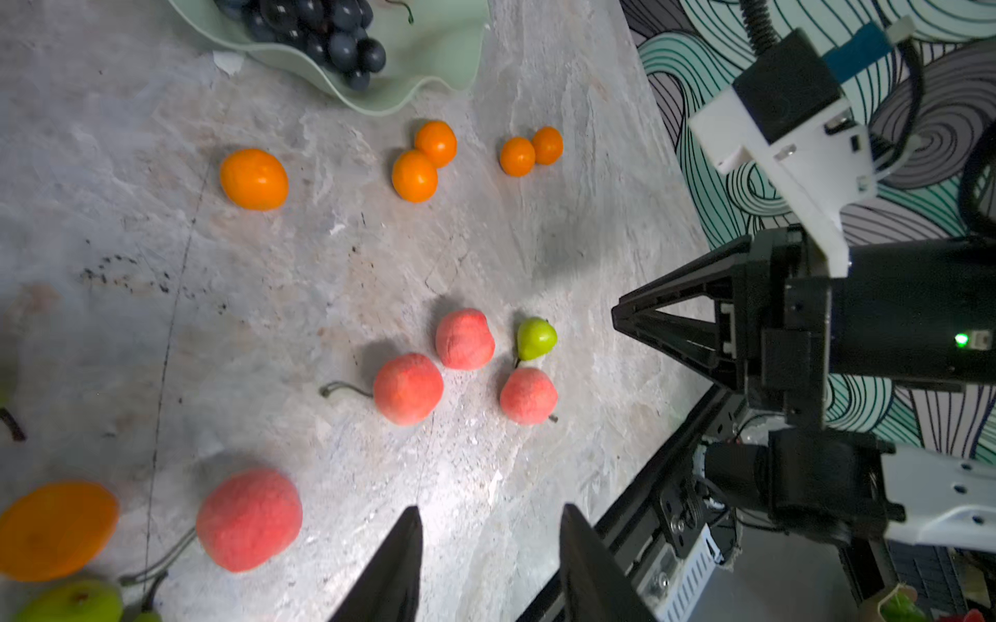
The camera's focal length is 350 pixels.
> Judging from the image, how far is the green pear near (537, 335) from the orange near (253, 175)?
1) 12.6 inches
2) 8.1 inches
2
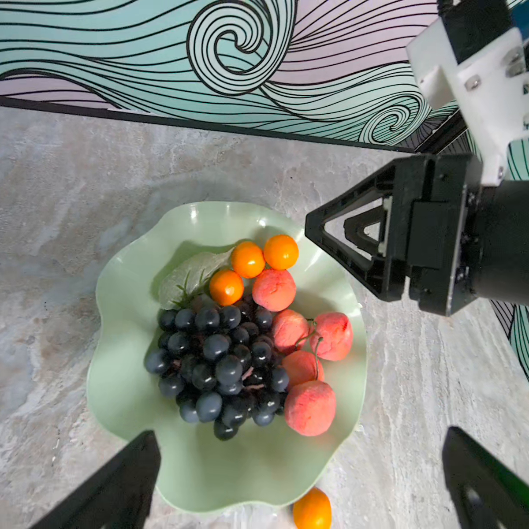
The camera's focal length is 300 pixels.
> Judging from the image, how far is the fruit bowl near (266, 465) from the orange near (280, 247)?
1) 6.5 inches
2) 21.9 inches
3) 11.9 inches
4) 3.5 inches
1
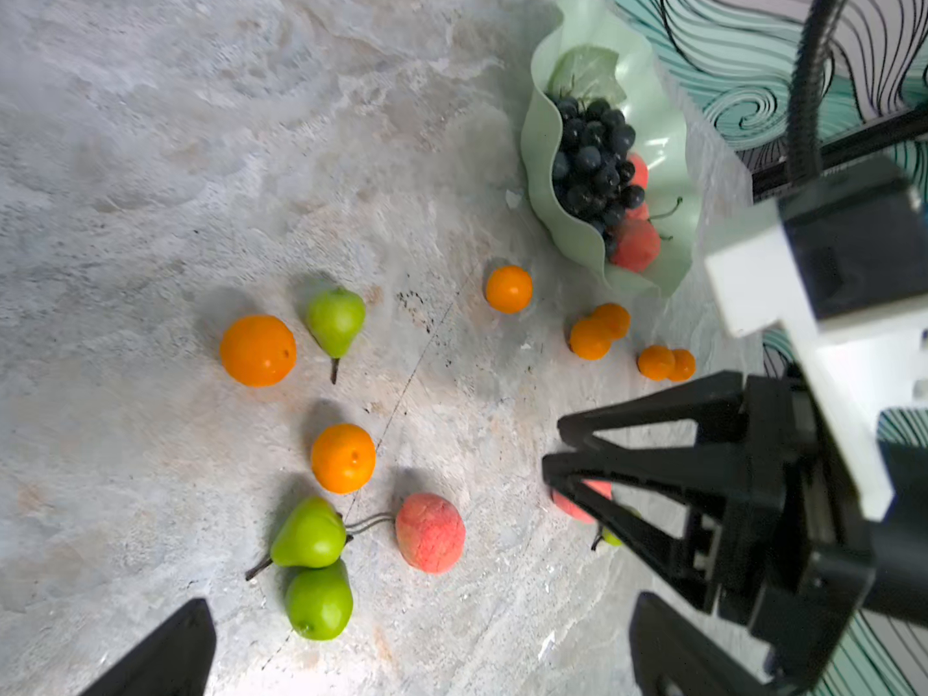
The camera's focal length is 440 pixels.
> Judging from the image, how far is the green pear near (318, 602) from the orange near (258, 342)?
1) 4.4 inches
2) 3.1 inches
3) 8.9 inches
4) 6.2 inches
1
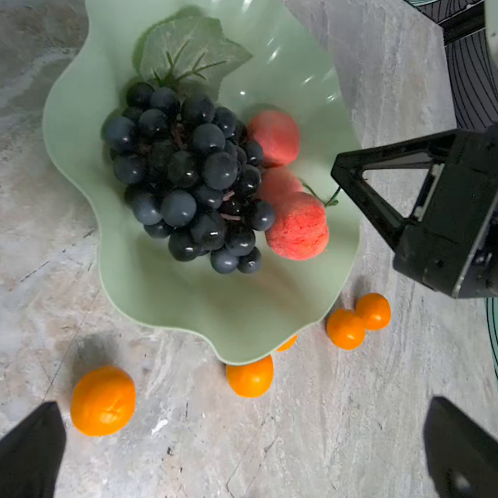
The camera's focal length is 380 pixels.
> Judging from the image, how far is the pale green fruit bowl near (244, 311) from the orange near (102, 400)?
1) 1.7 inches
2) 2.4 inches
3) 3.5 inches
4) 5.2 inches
3
